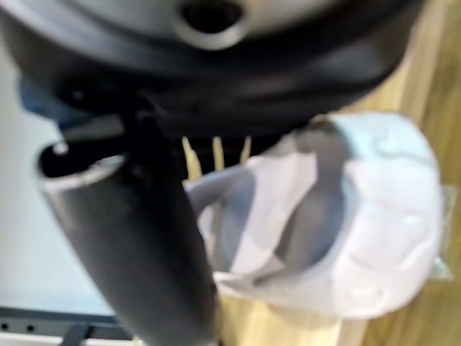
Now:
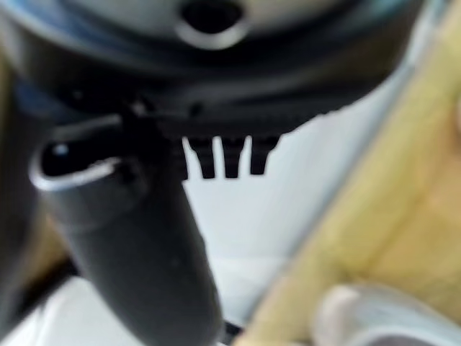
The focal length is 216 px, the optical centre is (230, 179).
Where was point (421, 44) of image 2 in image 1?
hidden
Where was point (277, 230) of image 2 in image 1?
hidden
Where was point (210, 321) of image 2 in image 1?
on the gripper
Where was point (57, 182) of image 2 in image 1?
on the gripper
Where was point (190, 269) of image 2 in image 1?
on the gripper
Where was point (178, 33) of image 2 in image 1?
on the gripper
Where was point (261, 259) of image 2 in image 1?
hidden
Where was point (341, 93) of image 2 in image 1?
on the gripper
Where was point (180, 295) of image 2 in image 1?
on the gripper
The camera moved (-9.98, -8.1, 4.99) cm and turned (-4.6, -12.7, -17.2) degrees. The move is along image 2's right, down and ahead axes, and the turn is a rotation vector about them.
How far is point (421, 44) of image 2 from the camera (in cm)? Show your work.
Match in image 1: hidden, so can't triangulate
Depth by eye ~ 20.8 cm
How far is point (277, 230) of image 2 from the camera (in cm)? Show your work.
Match in image 1: hidden, so can't triangulate
Depth by eye ~ 25.9 cm
